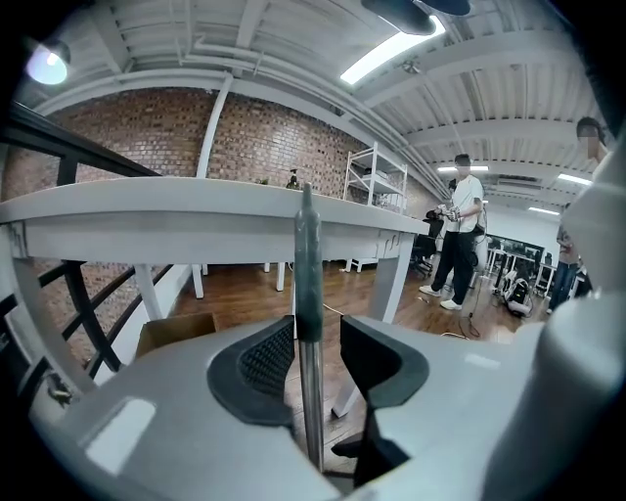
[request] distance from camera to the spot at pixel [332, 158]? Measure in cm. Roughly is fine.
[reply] That's 187 cm.
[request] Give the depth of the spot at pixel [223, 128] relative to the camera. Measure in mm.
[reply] About 1150 mm from the camera.
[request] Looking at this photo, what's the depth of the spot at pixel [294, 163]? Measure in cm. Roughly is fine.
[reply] Around 164 cm.
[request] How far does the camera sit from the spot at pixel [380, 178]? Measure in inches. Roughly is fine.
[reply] It's about 68 in away.
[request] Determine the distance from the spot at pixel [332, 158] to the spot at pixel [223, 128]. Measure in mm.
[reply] Somewhere around 1398 mm.
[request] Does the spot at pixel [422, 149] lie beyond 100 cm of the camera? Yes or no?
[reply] yes
